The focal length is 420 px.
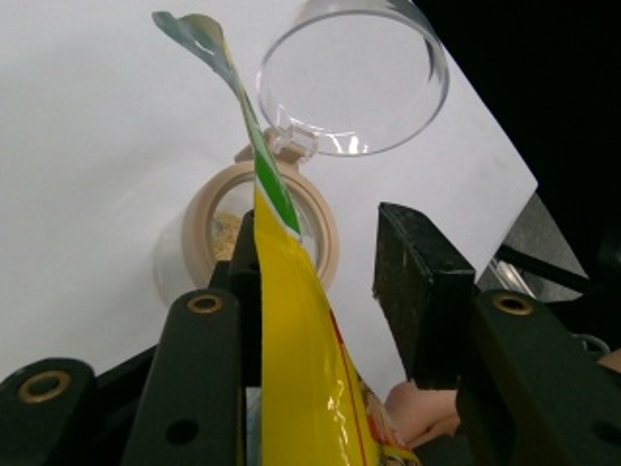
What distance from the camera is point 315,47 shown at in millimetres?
178

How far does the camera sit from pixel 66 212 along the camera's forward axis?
24.2 cm

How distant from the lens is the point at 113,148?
10.39 inches

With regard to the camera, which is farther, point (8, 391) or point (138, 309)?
point (138, 309)

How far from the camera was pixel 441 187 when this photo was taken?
0.414m

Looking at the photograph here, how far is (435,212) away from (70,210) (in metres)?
0.305

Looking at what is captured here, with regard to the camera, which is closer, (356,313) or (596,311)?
(356,313)

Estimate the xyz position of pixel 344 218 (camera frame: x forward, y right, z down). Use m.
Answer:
(0.348, 0.027, -0.012)

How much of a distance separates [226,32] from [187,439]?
0.336 m

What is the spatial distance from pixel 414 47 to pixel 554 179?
1.196m

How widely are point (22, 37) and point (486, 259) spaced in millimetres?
419

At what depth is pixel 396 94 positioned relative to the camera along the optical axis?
190mm

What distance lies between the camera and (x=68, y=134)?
0.826ft

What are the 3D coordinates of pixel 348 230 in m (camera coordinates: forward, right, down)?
(0.347, 0.030, -0.002)

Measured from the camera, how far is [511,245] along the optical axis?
161.3 cm

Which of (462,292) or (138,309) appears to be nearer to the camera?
(462,292)

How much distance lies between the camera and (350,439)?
2.76 inches

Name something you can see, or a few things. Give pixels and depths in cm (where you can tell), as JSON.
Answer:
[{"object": "jar", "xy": [226, 233]}, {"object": "bag", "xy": [295, 331], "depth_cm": 7.9}]
